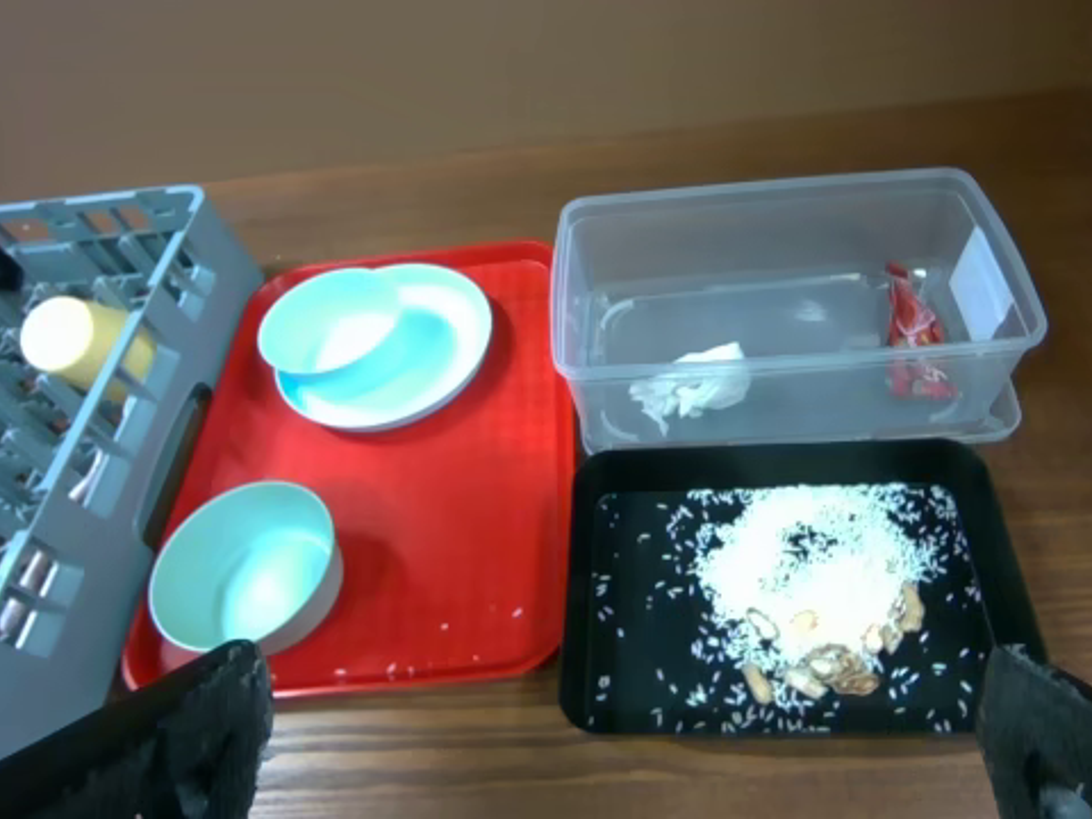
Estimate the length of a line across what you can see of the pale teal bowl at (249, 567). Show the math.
Physical size: about 11.8 cm
Opposite edges: (153, 568), (342, 568)
Size in the image = 342 - 153 = 189 px
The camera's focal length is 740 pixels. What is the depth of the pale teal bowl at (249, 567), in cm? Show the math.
Distance from the camera = focal length * physical size / size in the image = 740 * 11.8 / 189 = 46.2 cm
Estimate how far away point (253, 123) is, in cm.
78.8
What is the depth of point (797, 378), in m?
0.491
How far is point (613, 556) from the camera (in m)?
0.489
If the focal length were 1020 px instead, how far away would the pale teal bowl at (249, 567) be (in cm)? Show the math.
Distance from the camera = focal length * physical size / size in the image = 1020 * 11.8 / 189 = 63.7 cm
